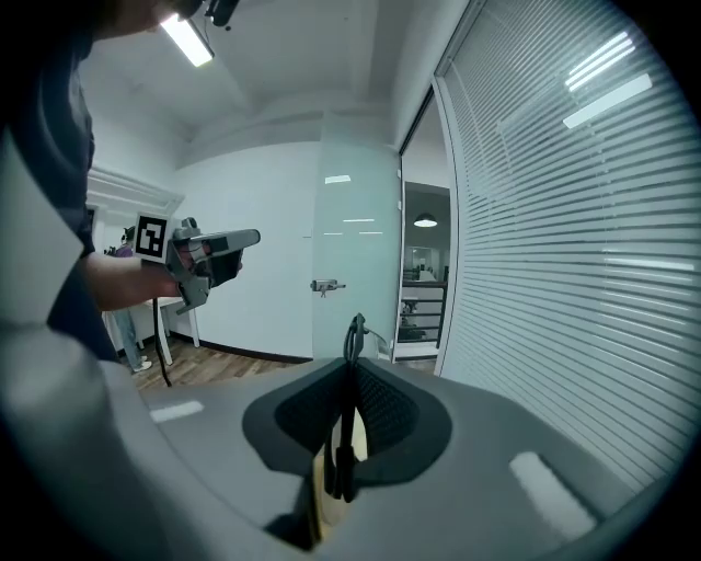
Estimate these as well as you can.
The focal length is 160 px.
If I'm looking through this camera, how far away is the point at (278, 330) in feet? Round it. Just the number.
6
Report the depth value at the point at (406, 319). [feet] Round it. Just the number.
7
Given the point at (406, 247) and the point at (225, 329), return the one farther from the camera.
point at (406, 247)
From where this photo was taken, how far away is the point at (397, 198) in feet? Round it. Just the number.
5
Tell me which of the point at (253, 171) and the point at (346, 233) sits nearer to the lens.
point at (346, 233)
Between the point at (346, 233) and the point at (397, 198), what's the distance in feet? Round it. Just the number.
2
